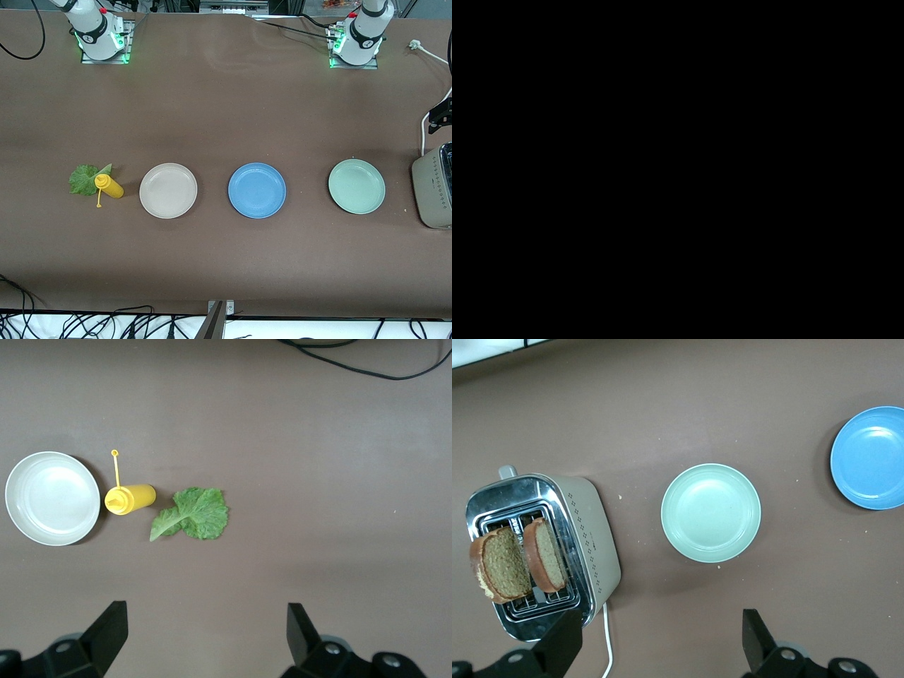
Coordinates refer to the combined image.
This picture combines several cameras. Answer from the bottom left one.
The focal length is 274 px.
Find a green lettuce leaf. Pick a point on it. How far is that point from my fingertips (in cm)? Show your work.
Where the fingertips would meet: pixel (209, 608), depth ≈ 16.4 cm
Green lettuce leaf: pixel (194, 514), depth ≈ 56.8 cm
Forward = object depth - fingertip depth = 56.8 - 16.4 = 40.4 cm
Right of the fingertips ≈ -5.8 cm
Down from the fingertips ≈ -5.0 cm
Distance = √(forward² + right² + down²) = √(40.4² + (-5.8)² + (-5.0)²) = 41.1 cm
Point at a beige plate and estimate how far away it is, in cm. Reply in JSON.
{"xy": [52, 499], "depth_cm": 58.2}
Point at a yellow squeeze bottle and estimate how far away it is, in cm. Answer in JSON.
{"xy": [130, 499], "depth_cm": 44.7}
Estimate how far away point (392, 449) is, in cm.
56.8
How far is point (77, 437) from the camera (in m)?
0.574
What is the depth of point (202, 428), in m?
0.568
